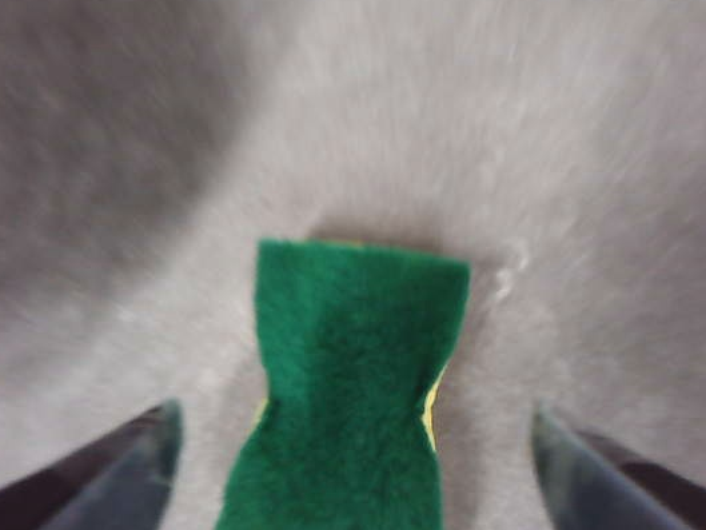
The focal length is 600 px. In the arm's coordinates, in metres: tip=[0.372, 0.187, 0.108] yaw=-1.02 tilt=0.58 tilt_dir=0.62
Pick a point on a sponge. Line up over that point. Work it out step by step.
Sponge: pixel (334, 493)
Going straight down, the gripper lands at: (367, 437)
Gap right in the image ≈ -0.009 m
Gap up in the image ≈ -0.016 m
Image right, in the arm's axes = (cos(yaw), sin(yaw)) = (cos(-1.02), sin(-1.02)) = (0.523, -0.852)
Image up, in the arm's axes = (-sin(yaw), cos(yaw)) = (0.852, 0.523)
Move = gap right × image right + gap up × image up = -0.009 × (0.523, -0.852) + (-0.016) × (0.852, 0.523) = (-0.018, -0.001) m
Goal = tip + move = (0.372, 0.187) + (-0.018, -0.001) = (0.354, 0.186) m
Distance to move = √((-0.018)² + (-0.001)²) = 0.018 m
Lined up before moving (within 0.02 m)? 0.018 < 0.02, so yes
